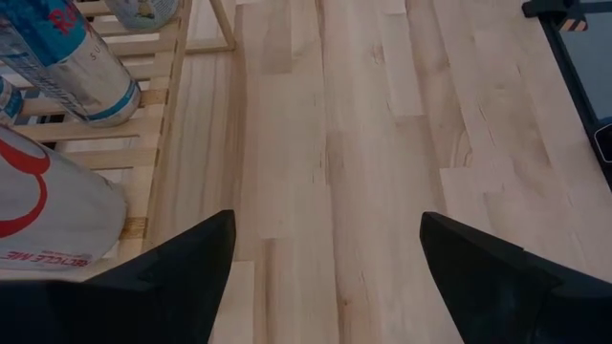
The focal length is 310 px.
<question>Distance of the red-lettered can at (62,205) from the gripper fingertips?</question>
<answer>That's about 140 mm.</answer>
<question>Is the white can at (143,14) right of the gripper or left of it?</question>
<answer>I'm going with left.</answer>
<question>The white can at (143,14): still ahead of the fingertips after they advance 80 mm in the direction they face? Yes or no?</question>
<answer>yes</answer>
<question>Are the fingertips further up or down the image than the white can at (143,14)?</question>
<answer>In the image, the fingertips appear further down.</answer>
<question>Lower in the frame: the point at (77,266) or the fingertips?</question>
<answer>The point at (77,266) is lower in the frame.</answer>
